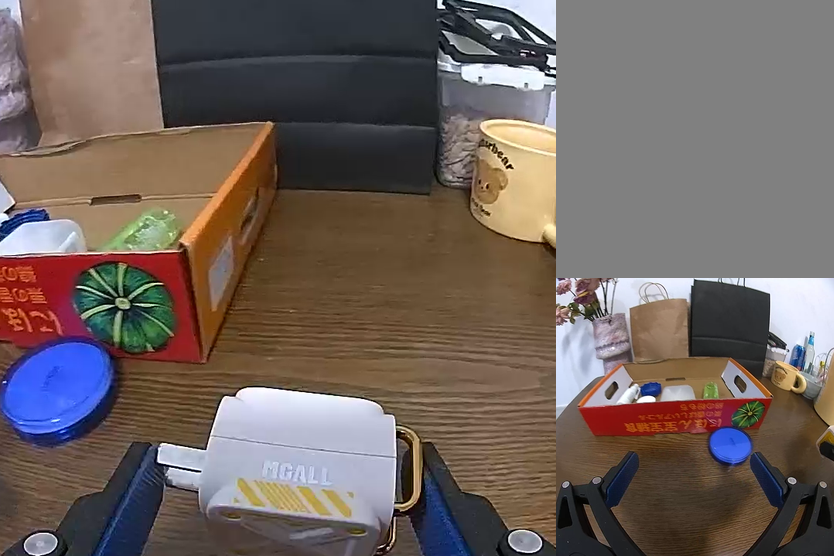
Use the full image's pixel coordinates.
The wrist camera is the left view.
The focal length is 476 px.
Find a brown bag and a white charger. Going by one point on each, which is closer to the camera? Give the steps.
Brown bag: at (90, 39), depth ≈ 41.4 cm
White charger: at (298, 484), depth ≈ 9.6 cm
Compare the depths: 9.6 < 41.4
Closer to the camera: white charger
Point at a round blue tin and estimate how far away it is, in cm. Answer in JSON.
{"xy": [56, 391], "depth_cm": 21.5}
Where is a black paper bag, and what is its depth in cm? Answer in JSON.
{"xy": [295, 24], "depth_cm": 34.4}
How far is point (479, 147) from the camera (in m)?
0.334
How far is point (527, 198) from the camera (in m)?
0.315
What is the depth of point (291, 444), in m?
0.102
